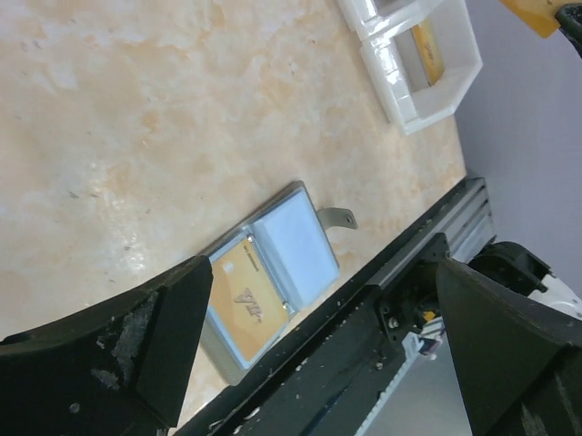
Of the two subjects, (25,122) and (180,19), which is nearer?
(25,122)

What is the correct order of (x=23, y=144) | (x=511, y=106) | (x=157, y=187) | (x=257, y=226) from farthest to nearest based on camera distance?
(x=511, y=106) > (x=257, y=226) > (x=157, y=187) > (x=23, y=144)

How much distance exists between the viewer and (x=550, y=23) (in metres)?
0.308

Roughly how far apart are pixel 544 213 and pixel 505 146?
140 mm

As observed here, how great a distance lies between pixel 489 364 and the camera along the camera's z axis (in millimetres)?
98

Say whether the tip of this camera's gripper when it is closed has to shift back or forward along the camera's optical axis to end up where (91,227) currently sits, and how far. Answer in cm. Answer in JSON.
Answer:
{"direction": "forward", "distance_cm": 10.4}

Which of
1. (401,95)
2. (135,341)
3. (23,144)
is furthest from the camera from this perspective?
(401,95)

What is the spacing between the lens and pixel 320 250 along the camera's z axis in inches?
14.56

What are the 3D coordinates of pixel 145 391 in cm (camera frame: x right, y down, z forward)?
(-3.6, 4.3, 10.0)

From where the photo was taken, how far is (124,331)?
0.294ft

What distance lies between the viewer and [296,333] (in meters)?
0.378

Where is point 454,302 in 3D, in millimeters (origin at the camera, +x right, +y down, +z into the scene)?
(54, 28, 125)

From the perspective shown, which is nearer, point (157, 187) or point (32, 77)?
point (32, 77)

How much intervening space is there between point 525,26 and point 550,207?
1.006 ft

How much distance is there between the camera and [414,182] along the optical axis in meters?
0.535

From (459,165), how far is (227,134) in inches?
18.37

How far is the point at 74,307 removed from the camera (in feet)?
0.801

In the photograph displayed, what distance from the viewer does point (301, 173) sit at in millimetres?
384

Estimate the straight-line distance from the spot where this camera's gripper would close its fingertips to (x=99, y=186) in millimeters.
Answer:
176

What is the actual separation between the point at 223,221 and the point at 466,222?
491 mm

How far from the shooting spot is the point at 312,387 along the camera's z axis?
0.377 metres

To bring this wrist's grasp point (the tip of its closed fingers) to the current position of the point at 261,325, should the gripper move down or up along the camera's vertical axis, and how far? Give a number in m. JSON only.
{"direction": "down", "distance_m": 0.069}

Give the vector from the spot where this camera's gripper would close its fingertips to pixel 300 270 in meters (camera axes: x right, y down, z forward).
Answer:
(-0.002, 0.028, 0.207)

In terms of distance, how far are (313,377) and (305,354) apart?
0.079 ft

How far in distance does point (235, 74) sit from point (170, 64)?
2.32 inches

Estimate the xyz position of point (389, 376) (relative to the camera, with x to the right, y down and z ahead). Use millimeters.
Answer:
(119, 190, 462)

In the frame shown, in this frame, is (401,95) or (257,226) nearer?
(257,226)
